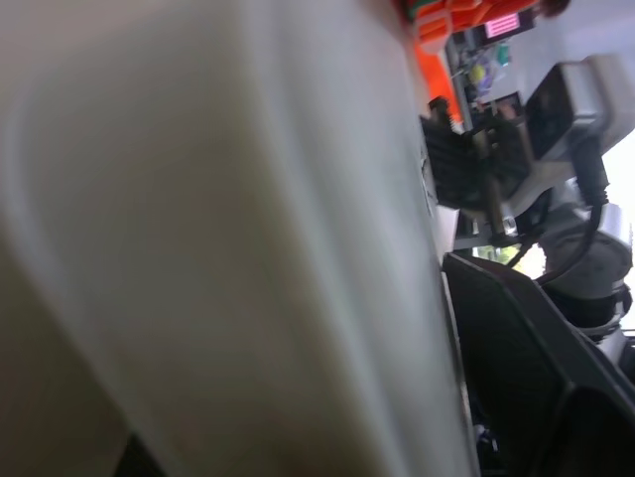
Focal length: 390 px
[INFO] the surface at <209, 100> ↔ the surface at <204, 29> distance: 18mm
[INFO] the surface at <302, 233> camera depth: 75mm
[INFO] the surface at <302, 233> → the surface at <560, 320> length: 46mm
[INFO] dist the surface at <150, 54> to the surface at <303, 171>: 40mm
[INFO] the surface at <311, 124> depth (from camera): 88mm
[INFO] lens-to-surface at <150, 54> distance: 80mm
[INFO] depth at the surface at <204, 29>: 80mm
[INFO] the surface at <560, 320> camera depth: 63mm
